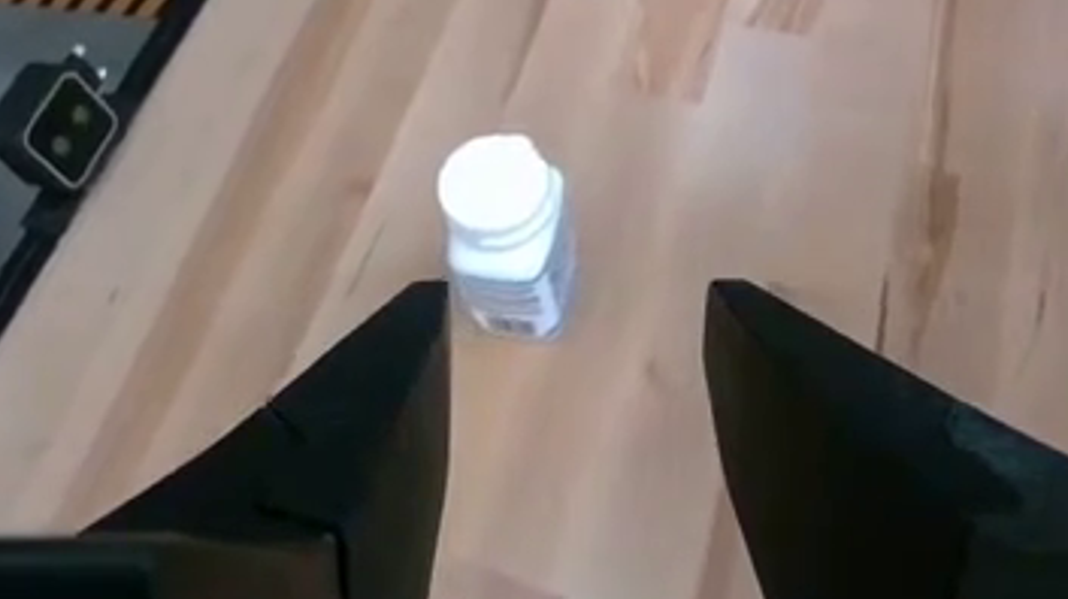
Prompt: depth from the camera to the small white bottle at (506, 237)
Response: Maybe 33.7 centimeters.

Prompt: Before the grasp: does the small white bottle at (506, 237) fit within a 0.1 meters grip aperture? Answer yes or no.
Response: Yes

